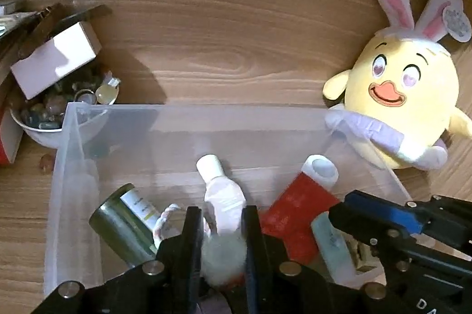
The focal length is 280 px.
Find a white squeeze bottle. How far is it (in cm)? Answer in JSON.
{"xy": [223, 194], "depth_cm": 22.8}
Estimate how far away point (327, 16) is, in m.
0.305
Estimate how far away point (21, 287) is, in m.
0.141
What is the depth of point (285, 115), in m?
0.246
